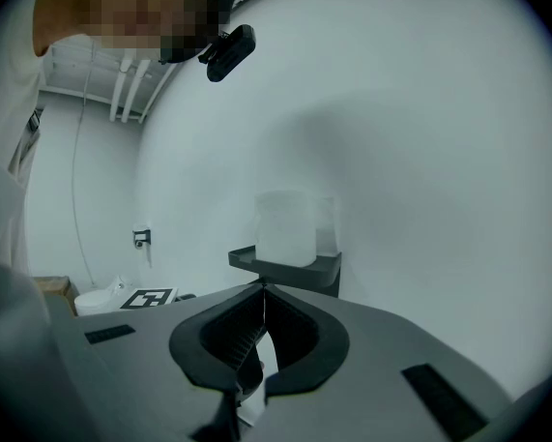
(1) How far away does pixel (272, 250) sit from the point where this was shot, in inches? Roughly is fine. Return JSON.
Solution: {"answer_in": 8}
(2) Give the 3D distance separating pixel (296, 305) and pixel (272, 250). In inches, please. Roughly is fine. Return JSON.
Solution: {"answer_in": 5}
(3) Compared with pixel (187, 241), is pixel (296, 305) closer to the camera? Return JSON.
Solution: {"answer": true}
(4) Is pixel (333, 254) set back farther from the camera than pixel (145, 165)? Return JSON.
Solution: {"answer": false}
